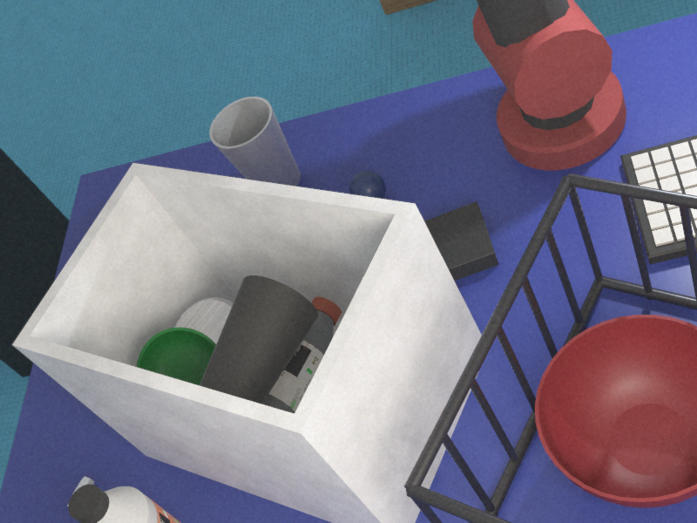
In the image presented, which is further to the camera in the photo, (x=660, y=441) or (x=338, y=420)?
(x=660, y=441)

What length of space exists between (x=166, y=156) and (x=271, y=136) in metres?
0.24

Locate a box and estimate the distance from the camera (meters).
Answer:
(463, 241), 0.973 meters

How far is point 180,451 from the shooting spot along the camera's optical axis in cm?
89.8

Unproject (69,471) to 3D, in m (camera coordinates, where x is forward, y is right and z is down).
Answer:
(1.015, -0.288, 0.216)

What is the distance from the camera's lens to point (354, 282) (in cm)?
89.2

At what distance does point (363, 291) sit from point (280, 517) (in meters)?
0.28

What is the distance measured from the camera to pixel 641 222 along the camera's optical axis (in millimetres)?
917

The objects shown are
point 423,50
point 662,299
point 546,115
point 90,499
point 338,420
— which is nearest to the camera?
point 338,420

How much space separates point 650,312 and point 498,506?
0.22m

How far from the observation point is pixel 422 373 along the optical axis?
0.81 metres

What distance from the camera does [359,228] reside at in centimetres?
80.0

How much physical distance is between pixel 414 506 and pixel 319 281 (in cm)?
22.5

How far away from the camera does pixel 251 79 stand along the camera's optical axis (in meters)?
2.78

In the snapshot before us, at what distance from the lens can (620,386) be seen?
0.83 metres

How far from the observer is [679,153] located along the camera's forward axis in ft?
3.10

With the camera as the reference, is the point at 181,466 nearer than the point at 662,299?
No

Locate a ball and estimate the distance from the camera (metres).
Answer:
(368, 185), 1.045 metres

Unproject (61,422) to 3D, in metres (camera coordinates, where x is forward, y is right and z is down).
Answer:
(1.059, -0.309, 0.173)
